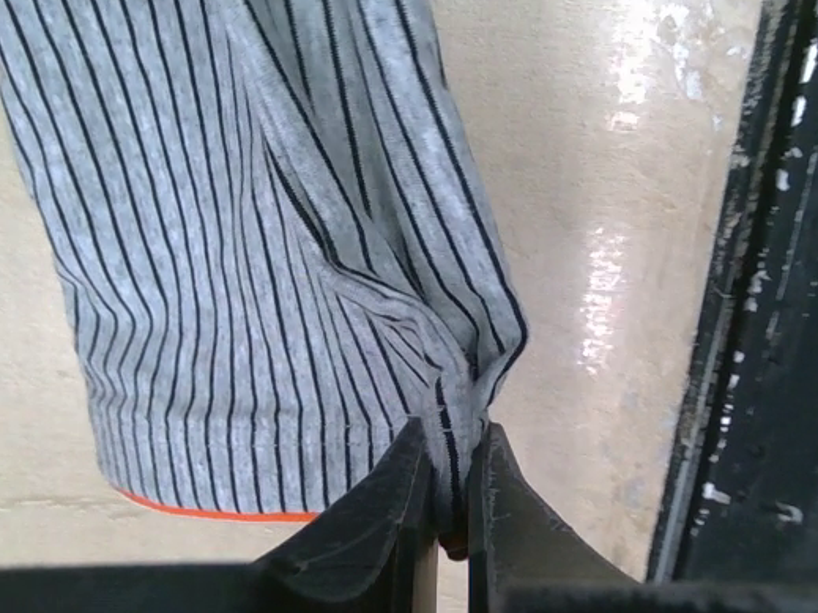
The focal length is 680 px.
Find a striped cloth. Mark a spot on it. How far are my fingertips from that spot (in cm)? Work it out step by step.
Where the fingertips would meet: pixel (461, 436), depth ~ 14.8 cm
Striped cloth: pixel (251, 177), depth ~ 18.5 cm
Ahead = object depth - fingertip depth = 18.5 - 14.8 = 3.7 cm
Right of the fingertips ~ -5.9 cm
Down from the fingertips ~ -6.4 cm
Total distance = sqrt(ahead**2 + right**2 + down**2) = sqrt(3.7**2 + (-5.9)**2 + (-6.4)**2) = 9.5 cm
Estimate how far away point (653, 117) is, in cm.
20.3
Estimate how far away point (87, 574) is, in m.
0.034
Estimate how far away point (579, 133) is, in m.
0.201
